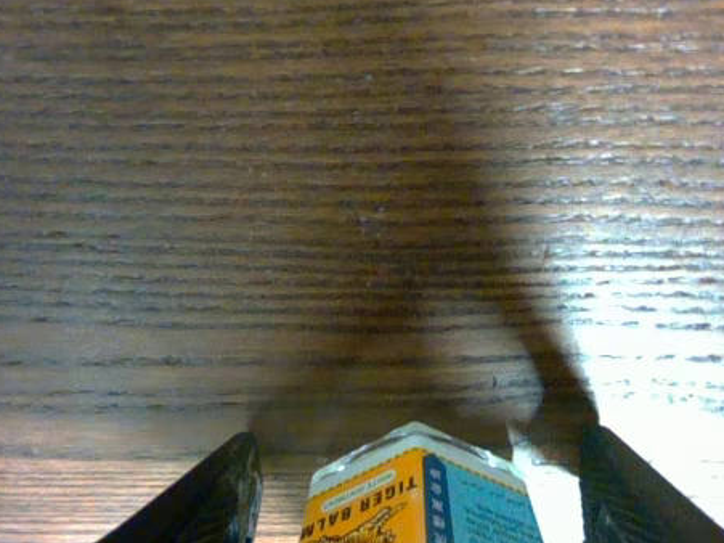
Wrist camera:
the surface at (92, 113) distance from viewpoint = 8cm.
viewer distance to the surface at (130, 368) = 10cm.
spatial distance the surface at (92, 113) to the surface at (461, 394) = 8cm.
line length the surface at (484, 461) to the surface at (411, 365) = 2cm.
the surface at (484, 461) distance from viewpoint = 9cm.
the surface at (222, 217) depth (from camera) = 9cm.
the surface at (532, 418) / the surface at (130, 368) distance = 7cm.
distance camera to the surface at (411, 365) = 9cm.
